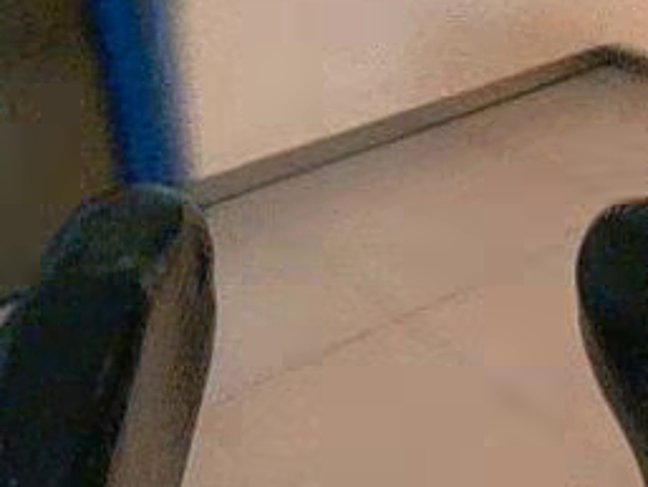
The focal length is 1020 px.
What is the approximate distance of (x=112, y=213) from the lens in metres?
0.091

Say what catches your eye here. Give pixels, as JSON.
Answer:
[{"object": "blue upright strip", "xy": [117, 13]}]

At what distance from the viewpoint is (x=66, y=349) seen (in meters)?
0.072

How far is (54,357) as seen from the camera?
71mm

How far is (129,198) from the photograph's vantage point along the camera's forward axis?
95mm
